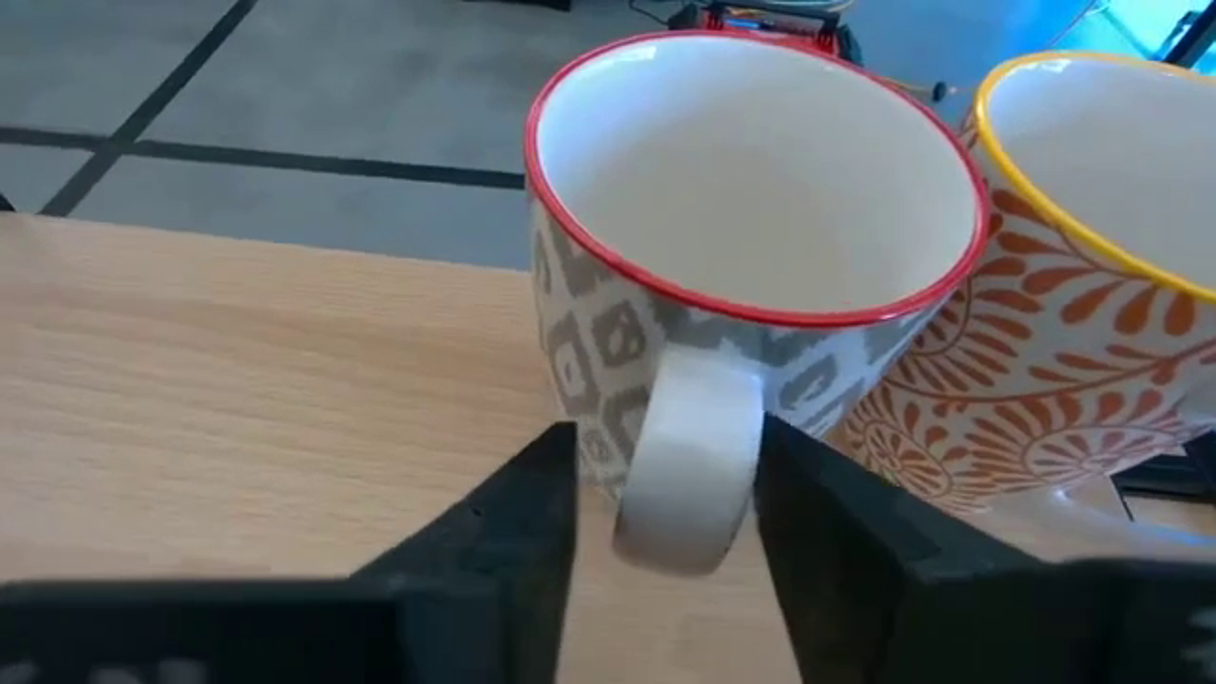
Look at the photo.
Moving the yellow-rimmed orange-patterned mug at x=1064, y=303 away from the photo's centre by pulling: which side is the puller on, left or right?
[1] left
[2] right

[2] right

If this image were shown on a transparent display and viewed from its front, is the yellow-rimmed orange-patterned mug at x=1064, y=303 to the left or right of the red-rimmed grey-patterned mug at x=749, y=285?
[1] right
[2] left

[1] right

